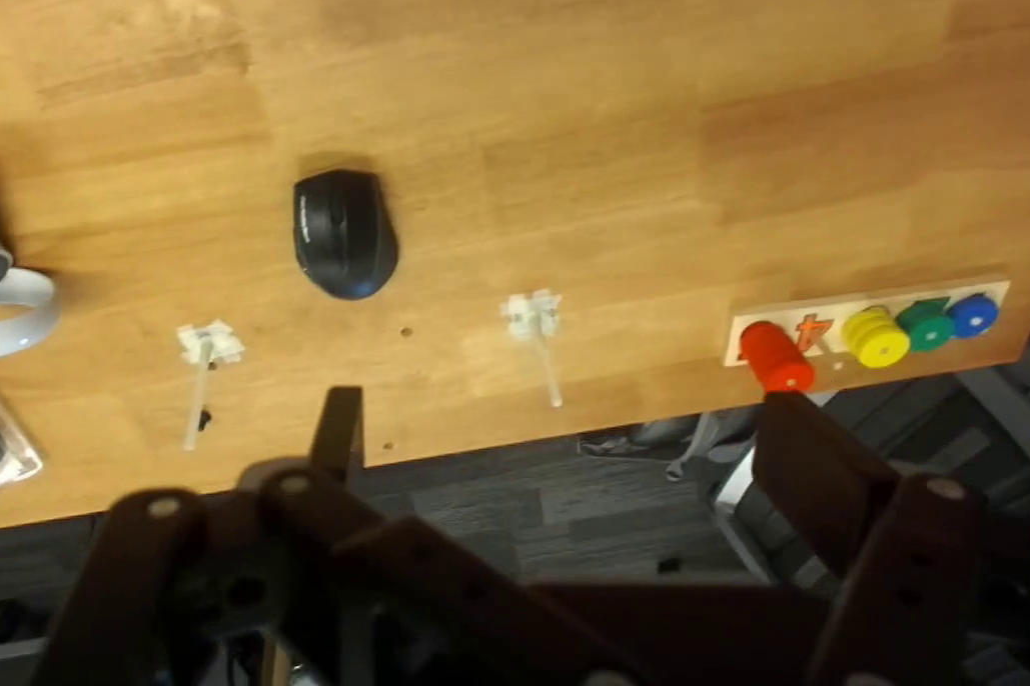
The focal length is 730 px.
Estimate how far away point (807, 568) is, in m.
1.016
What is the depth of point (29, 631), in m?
2.035
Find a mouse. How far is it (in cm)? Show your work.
Position in the image: (345, 237)
Edges: (324, 172), (361, 298)
Span in the image = √((361 - 324)² + (298 - 172)²) = 131 px
Actual span ≈ 9.2 cm
Depth = focal length × actual span / span in the image = 730 × 9.2 / 131 = 51.3 cm
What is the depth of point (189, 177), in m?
0.483
